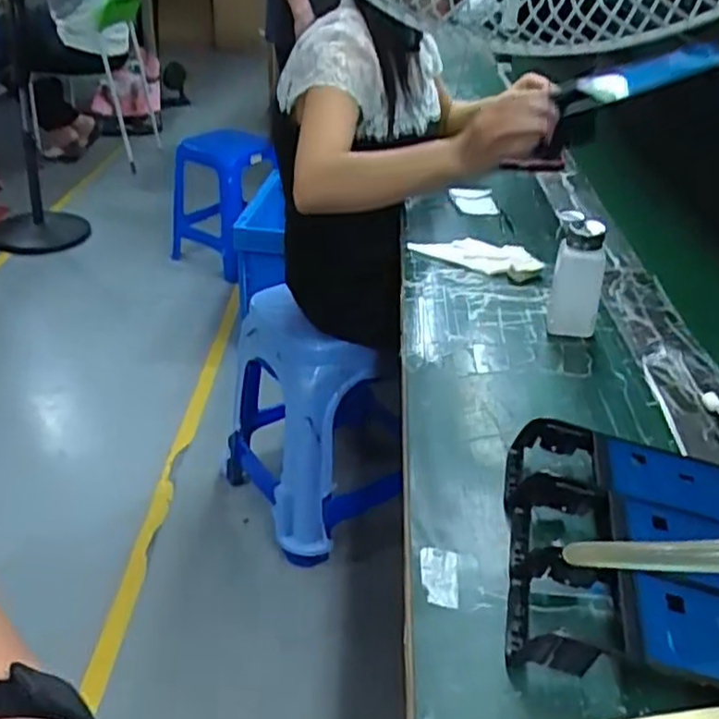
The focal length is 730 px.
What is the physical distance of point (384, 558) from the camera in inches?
59.60

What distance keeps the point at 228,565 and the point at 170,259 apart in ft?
4.625

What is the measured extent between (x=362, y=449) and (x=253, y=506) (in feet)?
0.980

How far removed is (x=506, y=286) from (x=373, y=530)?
69.9 cm

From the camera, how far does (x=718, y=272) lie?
1.052 meters

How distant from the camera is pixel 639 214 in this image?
3.134 ft

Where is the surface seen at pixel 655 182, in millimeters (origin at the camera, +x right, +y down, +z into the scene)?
(370, -221, 907)

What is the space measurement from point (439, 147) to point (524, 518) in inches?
17.70

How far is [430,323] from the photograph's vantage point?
91.6cm

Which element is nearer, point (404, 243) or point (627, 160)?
point (627, 160)

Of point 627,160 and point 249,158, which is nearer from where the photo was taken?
point 627,160

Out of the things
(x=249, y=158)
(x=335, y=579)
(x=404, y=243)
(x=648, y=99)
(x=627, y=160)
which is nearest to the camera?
(x=648, y=99)

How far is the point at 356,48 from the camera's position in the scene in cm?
102.2

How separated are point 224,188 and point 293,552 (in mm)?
1249

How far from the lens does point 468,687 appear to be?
19.37 inches

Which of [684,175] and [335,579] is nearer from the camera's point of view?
[684,175]

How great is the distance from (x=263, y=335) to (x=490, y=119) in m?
0.807

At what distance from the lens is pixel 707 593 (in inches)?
21.14

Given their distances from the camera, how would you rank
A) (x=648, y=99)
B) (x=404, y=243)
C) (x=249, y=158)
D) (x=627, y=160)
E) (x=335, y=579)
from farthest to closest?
1. (x=249, y=158)
2. (x=335, y=579)
3. (x=404, y=243)
4. (x=627, y=160)
5. (x=648, y=99)

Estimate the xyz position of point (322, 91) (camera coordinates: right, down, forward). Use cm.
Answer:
(-4.9, -36.0, 97.7)

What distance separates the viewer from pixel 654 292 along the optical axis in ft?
3.296

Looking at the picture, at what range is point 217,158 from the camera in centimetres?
220.2

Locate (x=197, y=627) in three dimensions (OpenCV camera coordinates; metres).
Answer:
(-0.385, 0.637, 1.720)
